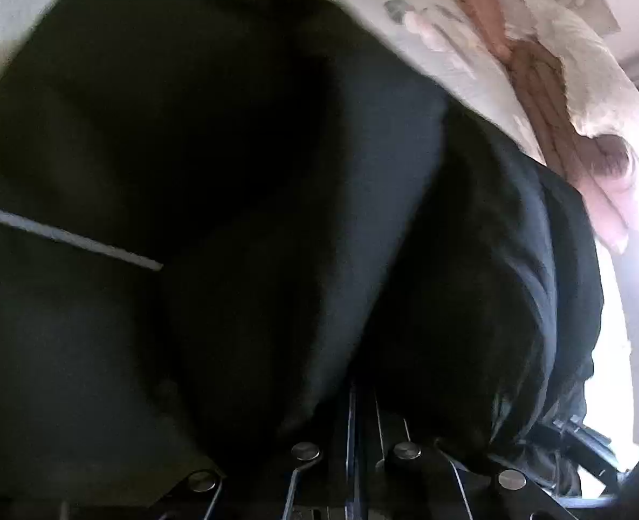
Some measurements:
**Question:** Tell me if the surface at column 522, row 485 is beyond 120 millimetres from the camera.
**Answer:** no

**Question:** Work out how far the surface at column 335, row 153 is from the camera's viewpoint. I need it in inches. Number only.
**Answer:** 4.0

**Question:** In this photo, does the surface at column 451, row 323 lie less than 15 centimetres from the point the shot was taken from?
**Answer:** yes

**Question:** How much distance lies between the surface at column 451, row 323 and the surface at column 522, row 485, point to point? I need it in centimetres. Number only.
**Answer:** 5.9

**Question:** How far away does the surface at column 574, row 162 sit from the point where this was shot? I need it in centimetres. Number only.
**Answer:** 56.1

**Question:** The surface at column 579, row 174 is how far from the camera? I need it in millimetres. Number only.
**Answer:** 550

